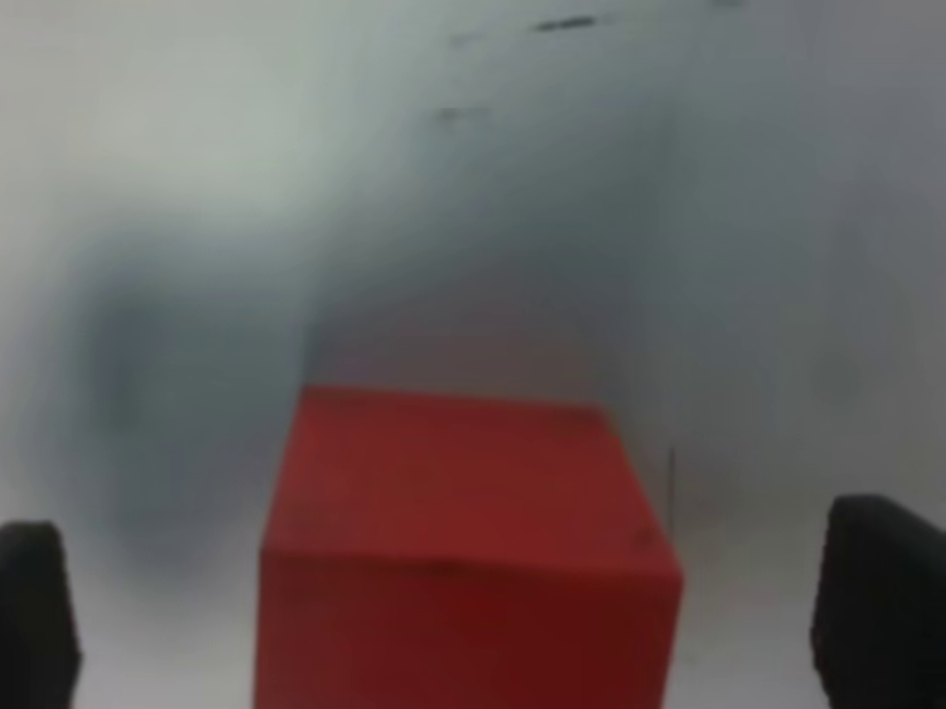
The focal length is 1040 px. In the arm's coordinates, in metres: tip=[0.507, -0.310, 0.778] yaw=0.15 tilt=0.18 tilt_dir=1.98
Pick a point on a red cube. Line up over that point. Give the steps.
Red cube: pixel (466, 545)
Spot straight below the gripper: (421, 558)
Error right in the image: about 0.004 m
Error up in the image: about 0.009 m
Image right, in the arm's axes = (cos(yaw), sin(yaw)) = (cos(0.15), sin(0.15)) = (0.989, 0.149)
Image up, in the arm's axes = (-sin(yaw), cos(yaw)) = (-0.149, 0.989)
Move = error right * image right + error up * image up = 0.004 * (0.989, 0.149) + 0.009 * (-0.149, 0.989) = (0.003, 0.009) m
New position = tip + move = (0.507, -0.310) + (0.003, 0.009) = (0.510, -0.301) m
Length of the move = sqrt(0.003^2 + 0.009^2) = 0.009 m
Lined up already (within 0.02 m)? 0.009 < 0.02, so yes
